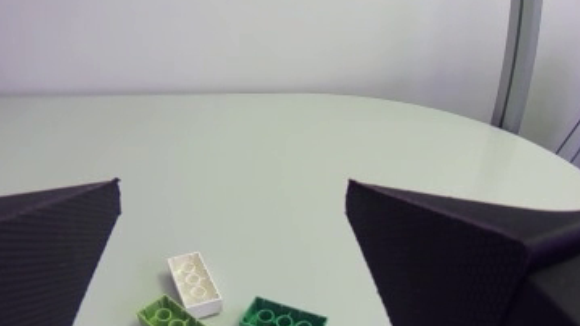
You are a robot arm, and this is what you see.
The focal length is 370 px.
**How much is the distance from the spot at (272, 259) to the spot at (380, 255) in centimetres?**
27.2 centimetres

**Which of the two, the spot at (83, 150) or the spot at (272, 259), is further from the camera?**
the spot at (83, 150)

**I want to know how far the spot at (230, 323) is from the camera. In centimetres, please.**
29.0 centimetres

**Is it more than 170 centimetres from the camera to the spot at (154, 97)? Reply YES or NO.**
NO

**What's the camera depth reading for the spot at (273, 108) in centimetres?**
71.1 centimetres

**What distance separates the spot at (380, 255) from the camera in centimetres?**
10.3 centimetres

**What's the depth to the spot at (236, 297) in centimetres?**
31.5 centimetres

